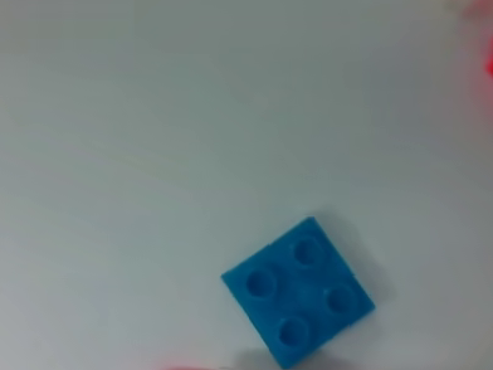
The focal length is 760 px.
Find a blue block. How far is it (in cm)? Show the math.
Position in the image: (296, 288)
Edge pixels: (267, 246), (329, 339)
Size in the image = sqrt((329 - 267)^2 + (339 - 246)^2) = 112 px
Actual size ≈ 3.0 cm
Distance = focal length * actual size / size in the image = 760 * 3.0 / 112 = 20.4 cm
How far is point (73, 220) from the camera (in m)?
0.22
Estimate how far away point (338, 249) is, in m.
0.22
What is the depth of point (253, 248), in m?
0.22
